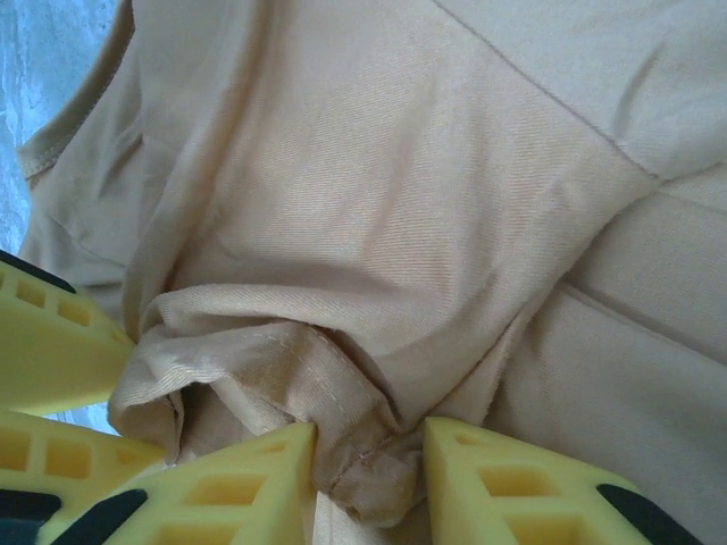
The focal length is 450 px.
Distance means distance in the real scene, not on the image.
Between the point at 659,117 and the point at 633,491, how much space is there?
57 mm

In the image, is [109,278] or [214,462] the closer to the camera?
[214,462]

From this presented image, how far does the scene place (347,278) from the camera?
10.0 centimetres

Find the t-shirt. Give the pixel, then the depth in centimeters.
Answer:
[398, 204], 9.4 centimeters

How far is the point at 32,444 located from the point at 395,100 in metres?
0.105

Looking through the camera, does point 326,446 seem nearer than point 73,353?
Yes

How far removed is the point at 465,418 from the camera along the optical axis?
8.9 cm

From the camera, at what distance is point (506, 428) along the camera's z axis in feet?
0.287

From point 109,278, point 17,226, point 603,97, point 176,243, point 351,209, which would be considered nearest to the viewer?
point 603,97

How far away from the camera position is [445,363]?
87 mm

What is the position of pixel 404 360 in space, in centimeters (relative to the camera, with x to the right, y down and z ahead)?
(0.8, 1.7, 8.9)

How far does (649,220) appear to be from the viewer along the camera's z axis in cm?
7.9

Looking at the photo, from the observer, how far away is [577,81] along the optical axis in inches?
2.98

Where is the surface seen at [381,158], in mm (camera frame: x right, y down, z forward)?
(4, -25, 97)

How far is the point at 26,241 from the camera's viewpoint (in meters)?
0.195

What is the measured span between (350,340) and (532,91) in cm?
5.9

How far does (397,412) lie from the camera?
92mm

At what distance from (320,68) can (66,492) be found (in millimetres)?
109
